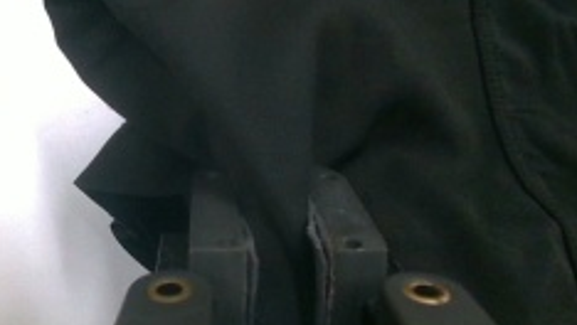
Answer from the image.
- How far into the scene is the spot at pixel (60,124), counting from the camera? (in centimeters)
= 16.3
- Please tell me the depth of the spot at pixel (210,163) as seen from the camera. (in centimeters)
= 10.0
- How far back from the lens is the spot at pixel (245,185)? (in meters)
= 0.091
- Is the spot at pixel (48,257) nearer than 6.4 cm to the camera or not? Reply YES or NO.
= NO
